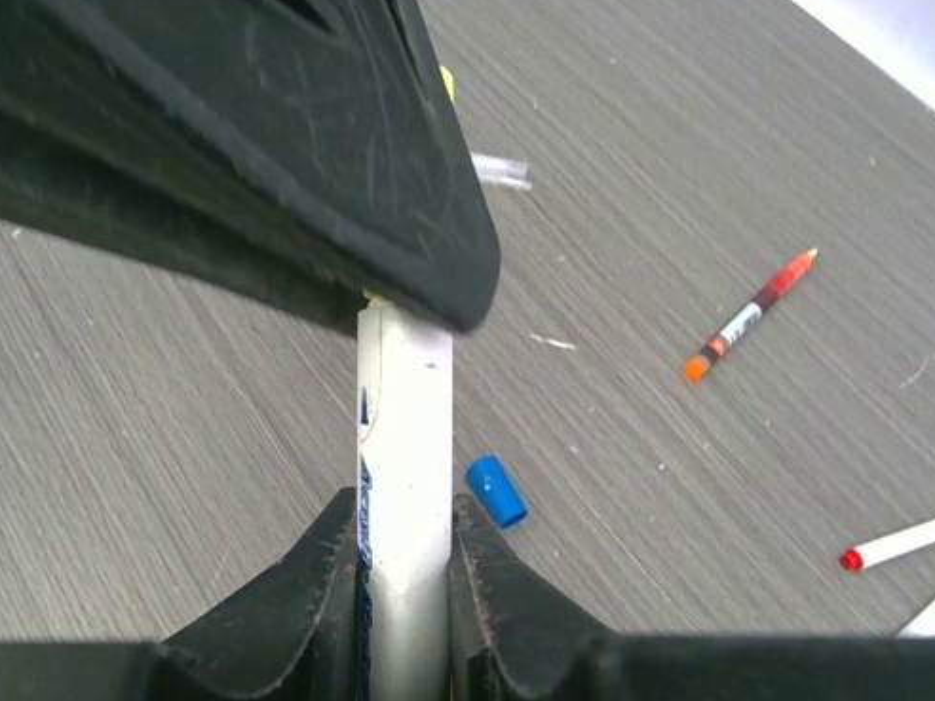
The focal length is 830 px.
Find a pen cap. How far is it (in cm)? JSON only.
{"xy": [496, 487], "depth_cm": 36.7}
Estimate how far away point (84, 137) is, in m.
0.08
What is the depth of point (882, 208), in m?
0.49
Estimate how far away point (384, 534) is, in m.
0.10
